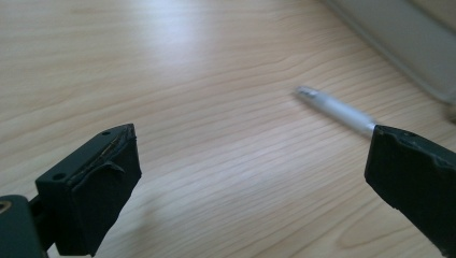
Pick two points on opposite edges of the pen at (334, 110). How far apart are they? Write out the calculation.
Actual span ~ 1.1 cm
Edges: (331, 117), (339, 101)
Span in pixels = sqrt((339 - 331)**2 + (117 - 101)**2) = 18 px
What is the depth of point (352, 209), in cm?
12.9
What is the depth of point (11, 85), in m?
0.139
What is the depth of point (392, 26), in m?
0.196
